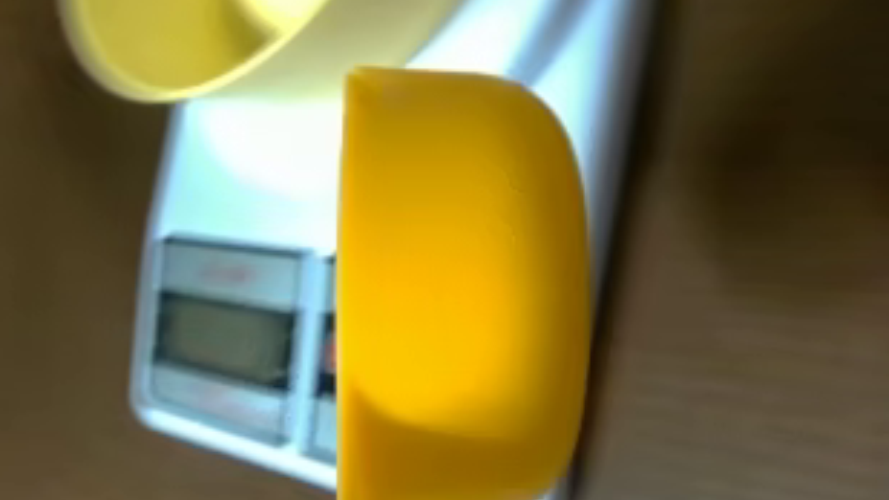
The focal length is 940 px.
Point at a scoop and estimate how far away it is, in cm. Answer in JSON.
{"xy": [461, 202], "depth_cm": 10.3}
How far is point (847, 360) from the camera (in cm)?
18.8
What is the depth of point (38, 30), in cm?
42.4
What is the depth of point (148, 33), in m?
0.25
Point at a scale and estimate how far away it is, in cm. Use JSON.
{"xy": [545, 30], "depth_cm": 21.2}
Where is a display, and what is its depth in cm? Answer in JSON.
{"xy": [225, 337], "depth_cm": 28.2}
